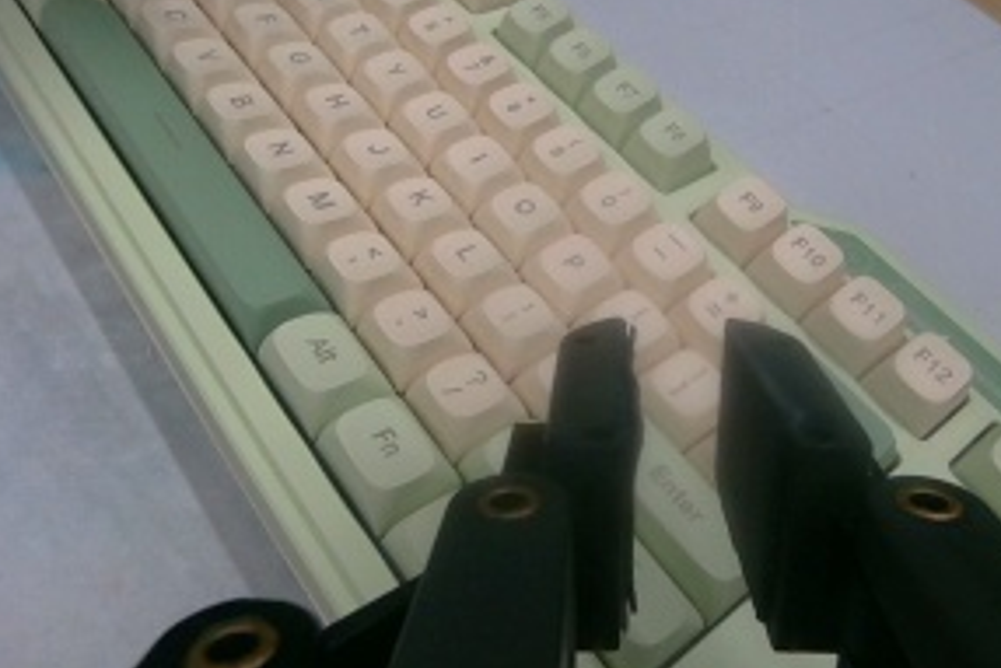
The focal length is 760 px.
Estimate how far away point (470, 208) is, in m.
0.177
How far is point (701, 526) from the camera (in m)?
0.138
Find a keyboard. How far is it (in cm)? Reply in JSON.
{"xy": [390, 183], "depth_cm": 17.4}
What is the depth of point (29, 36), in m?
0.187
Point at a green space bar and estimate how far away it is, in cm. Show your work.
Location: (243, 260)
Edges: (140, 187), (211, 141)
Size in the image = √((211 − 140)² + (187 − 141)²) = 85 px
Physical size ≈ 1.8 cm
Depth = focal length × physical size ÷ size in the image = 760 × 1.8 ÷ 85 = 16.1 cm
